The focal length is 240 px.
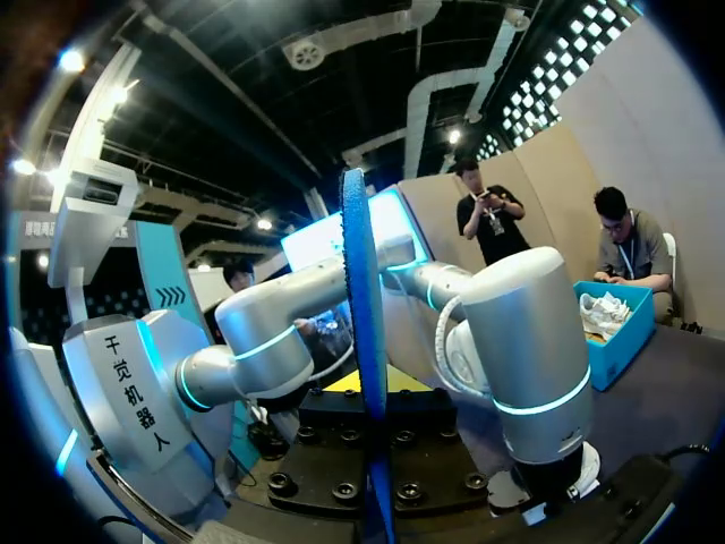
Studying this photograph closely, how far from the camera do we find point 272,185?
4416 millimetres

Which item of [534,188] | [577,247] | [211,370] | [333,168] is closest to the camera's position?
[211,370]

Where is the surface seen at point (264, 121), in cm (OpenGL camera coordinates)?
(-183.6, 252.4, -289.7)

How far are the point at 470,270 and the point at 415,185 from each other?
0.898m

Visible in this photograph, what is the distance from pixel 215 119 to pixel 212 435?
12.848 ft

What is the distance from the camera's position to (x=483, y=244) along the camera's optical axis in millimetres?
1858

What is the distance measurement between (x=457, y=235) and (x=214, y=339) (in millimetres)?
2841

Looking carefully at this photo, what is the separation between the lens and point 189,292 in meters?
2.003

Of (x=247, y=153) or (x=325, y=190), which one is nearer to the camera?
(x=247, y=153)

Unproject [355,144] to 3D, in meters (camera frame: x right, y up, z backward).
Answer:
(-0.496, 2.812, -4.414)

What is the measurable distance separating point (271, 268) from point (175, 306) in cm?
117.5

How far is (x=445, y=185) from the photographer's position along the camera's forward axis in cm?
206.4

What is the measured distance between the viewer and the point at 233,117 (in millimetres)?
2474

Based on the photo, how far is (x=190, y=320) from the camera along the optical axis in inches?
73.71

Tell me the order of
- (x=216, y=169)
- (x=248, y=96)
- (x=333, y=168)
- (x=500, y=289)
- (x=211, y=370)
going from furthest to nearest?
(x=333, y=168), (x=216, y=169), (x=248, y=96), (x=211, y=370), (x=500, y=289)

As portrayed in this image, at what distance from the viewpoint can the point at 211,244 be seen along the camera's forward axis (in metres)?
4.556

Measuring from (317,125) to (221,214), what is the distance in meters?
2.690

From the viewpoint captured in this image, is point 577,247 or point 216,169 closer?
point 577,247

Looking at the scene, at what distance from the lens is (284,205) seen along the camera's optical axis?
5.149 m

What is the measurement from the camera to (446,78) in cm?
306.9

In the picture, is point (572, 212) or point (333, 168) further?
point (333, 168)

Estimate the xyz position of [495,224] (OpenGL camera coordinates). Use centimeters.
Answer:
(93.1, 43.1, -171.0)

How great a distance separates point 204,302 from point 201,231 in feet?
8.062
